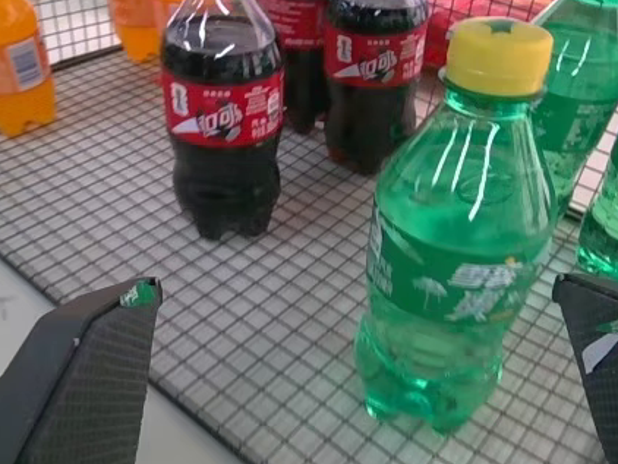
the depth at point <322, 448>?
0.244 m
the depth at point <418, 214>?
0.189 m
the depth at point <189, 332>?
0.289 m
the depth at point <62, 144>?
0.426 m
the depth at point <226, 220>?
0.319 m
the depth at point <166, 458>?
0.235 m
